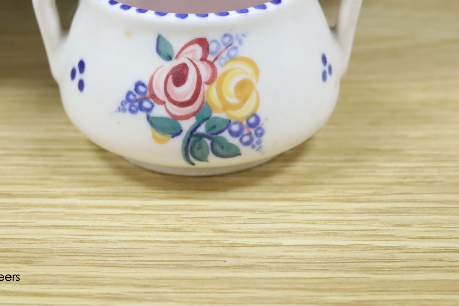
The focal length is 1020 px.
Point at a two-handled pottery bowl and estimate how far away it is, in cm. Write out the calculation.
Pixel: (199, 51)
Edge pixels: (46, 51), (351, 48)
Span in pixels = sqrt((351 - 46)**2 + (51 - 48)**2) = 305 px
Actual span ~ 9.4 cm
Depth = focal length * actual span / span in pixels = 1020 * 9.4 / 305 = 31.4 cm
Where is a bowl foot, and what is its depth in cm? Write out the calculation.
Pixel: (198, 170)
Edge pixels: (126, 159), (275, 155)
Span in pixels = sqrt((275 - 126)**2 + (159 - 155)**2) = 149 px
Actual span ~ 4.8 cm
Depth = focal length * actual span / span in pixels = 1020 * 4.8 / 149 = 32.9 cm
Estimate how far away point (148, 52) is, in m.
0.306
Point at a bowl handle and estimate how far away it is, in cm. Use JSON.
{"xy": [346, 4], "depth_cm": 33.2}
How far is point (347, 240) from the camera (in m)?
0.305
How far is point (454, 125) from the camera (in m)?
0.355
